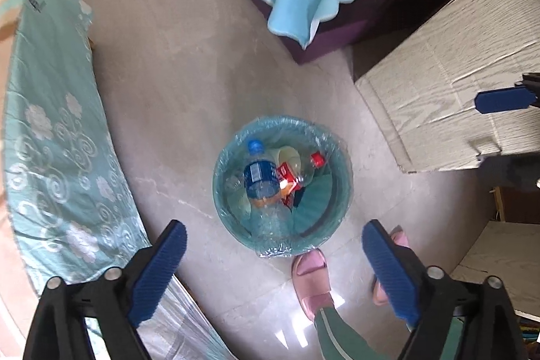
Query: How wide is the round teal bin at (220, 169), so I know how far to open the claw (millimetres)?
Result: 241 millimetres
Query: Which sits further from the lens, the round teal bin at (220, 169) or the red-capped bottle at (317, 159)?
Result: The red-capped bottle
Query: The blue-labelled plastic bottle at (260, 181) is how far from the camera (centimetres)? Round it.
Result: 40 centimetres
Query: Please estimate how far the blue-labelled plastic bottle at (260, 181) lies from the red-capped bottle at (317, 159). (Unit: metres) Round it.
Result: 0.12 metres
